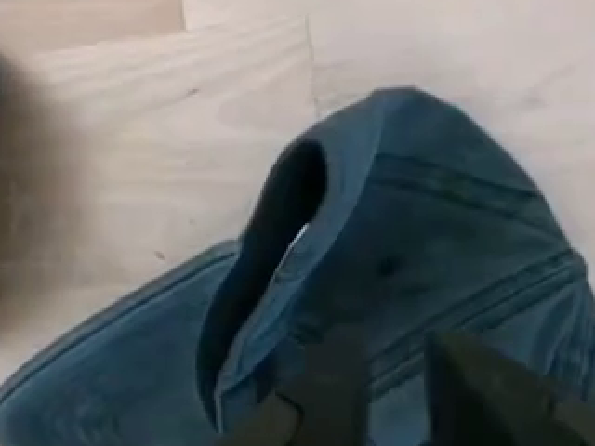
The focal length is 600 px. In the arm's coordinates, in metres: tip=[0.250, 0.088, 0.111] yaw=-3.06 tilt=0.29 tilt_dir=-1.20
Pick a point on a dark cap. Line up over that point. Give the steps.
Dark cap: pixel (389, 270)
Where the gripper would land: (394, 262)
Error right in the picture: about -0.002 m
Error up in the picture: about -0.003 m
Picture right, in the arm's axes = (cos(yaw), sin(yaw)) = (cos(-3.06), sin(-3.06)) = (-0.997, -0.082)
Picture up, in the arm's axes = (-sin(yaw), cos(yaw)) = (0.082, -0.997)
Move = error right * picture right + error up * picture up = -0.002 * (-0.997, -0.082) + (-0.003) * (0.082, -0.997) = (0.002, 0.003) m
New position = tip + move = (0.250, 0.088) + (0.002, 0.003) = (0.252, 0.091) m
Length of the move = sqrt(0.002^2 + 0.003^2) = 0.004 m
Lined up already (within 0.02 m)? 0.004 < 0.02, so yes
